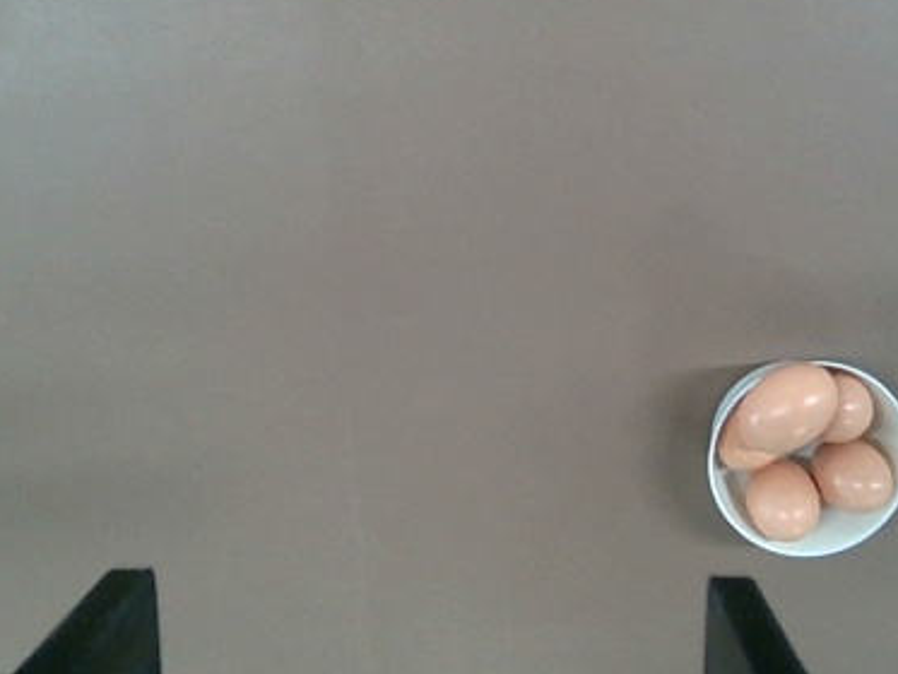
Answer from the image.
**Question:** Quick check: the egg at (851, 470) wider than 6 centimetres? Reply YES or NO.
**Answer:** NO.

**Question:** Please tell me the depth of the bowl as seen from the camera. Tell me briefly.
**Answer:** Close to 54.9 centimetres.

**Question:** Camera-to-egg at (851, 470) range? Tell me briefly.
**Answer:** Roughly 53.8 centimetres from the viewpoint.

